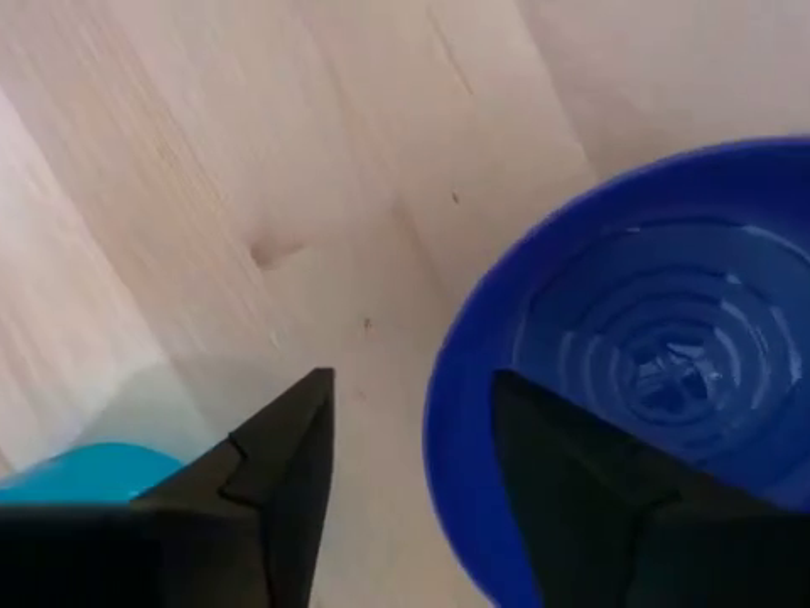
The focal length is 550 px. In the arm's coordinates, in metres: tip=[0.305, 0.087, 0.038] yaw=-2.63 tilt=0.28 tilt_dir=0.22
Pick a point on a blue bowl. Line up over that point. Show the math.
Blue bowl: pixel (697, 301)
Spot straight below the gripper: (452, 329)
Error right in the image ≈ 0.061 m
Error up in the image ≈ 0.012 m
Image right, in the arm's axes = (cos(yaw), sin(yaw)) = (cos(-2.63), sin(-2.63)) = (-0.872, -0.490)
Image up, in the arm's axes = (-sin(yaw), cos(yaw)) = (0.490, -0.872)
Move = error right × image right + error up × image up = 0.061 × (-0.872, -0.490) + 0.012 × (0.490, -0.872) = (-0.047, -0.040) m
Target = tip + move = (0.305, 0.087) + (-0.047, -0.040) = (0.258, 0.047) m
Distance to move = √((-0.047)² + (-0.040)²) = 0.062 m
Already lined up (within 0.02 m)? 0.062 ≥ 0.02, so no
